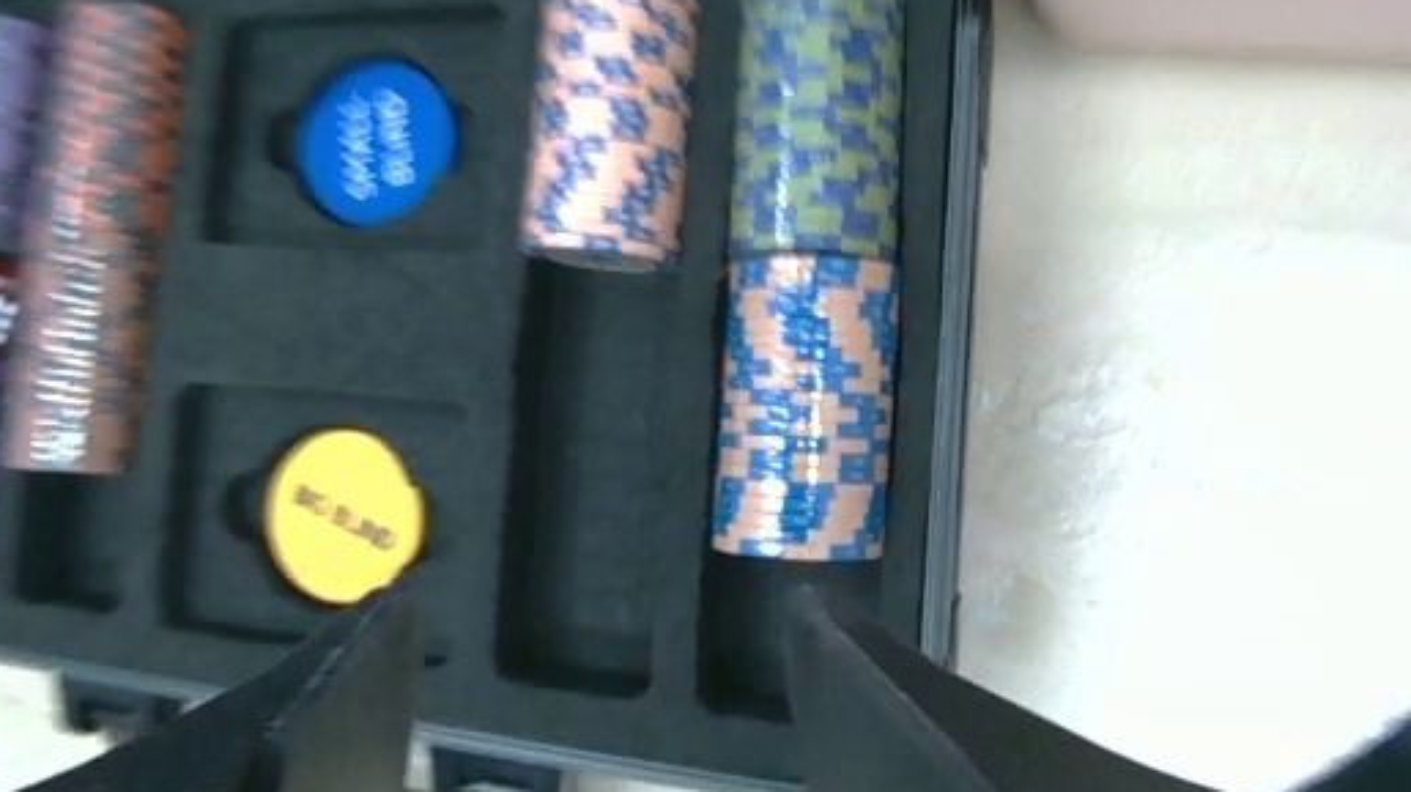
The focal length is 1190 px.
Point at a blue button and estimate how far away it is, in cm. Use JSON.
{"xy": [373, 141], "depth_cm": 34.5}
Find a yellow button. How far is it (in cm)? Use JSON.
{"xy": [343, 516], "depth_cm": 33.6}
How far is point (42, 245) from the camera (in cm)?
33.9
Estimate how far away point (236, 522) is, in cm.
34.4
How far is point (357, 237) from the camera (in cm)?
33.9
